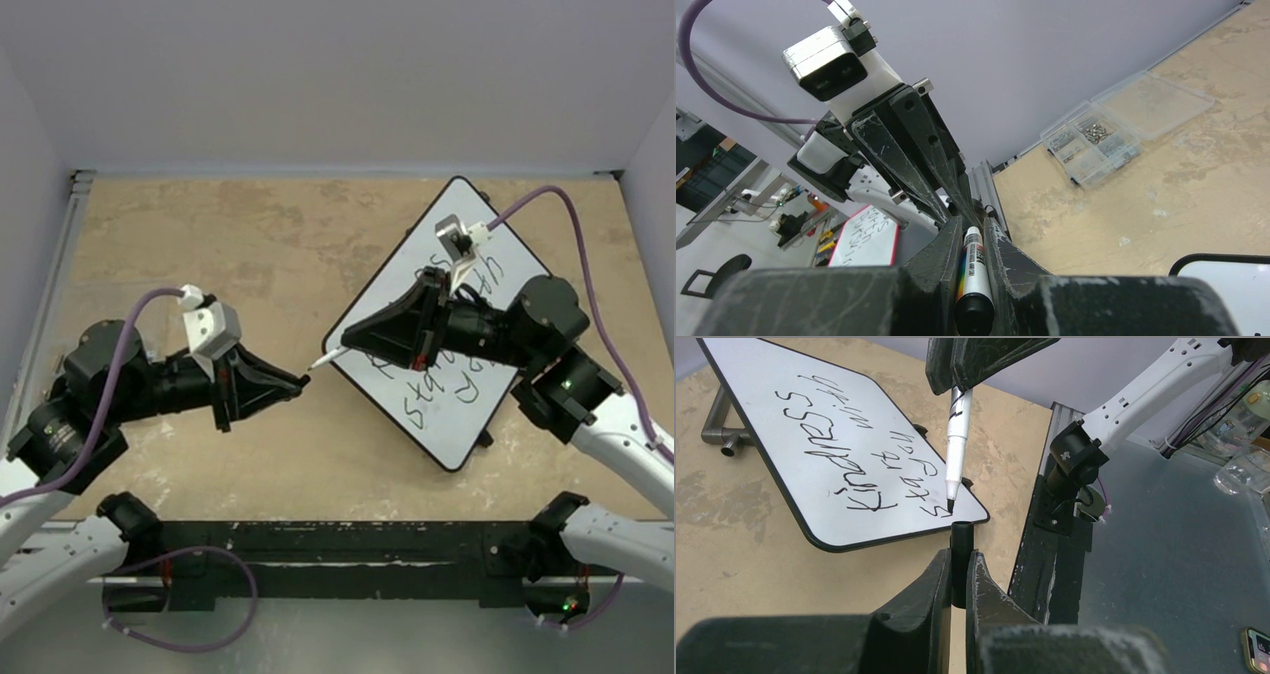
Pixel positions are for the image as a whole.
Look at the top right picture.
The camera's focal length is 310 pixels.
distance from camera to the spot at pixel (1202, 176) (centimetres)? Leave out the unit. 46.2
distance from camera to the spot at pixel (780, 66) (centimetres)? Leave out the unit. 63.1
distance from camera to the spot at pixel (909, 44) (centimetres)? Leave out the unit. 63.5
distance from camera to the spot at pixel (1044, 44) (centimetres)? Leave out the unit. 67.9
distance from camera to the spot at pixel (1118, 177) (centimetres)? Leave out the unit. 55.5
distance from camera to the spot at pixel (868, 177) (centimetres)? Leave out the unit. 56.1
